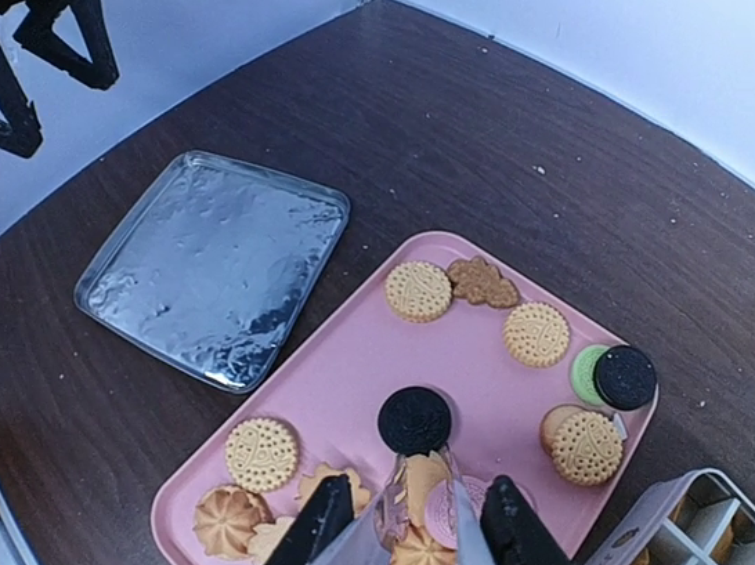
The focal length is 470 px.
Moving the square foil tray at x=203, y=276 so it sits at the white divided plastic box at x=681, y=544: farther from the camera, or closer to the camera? Closer
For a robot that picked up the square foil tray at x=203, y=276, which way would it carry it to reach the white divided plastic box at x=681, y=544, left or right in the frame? Right
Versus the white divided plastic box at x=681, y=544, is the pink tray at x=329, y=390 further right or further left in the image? Left
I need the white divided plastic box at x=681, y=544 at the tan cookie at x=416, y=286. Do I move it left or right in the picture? Left
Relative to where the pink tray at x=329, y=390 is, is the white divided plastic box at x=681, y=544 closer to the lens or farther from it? Closer
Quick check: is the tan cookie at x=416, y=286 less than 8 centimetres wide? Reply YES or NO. YES
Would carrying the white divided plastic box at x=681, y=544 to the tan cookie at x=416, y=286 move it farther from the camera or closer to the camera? Farther
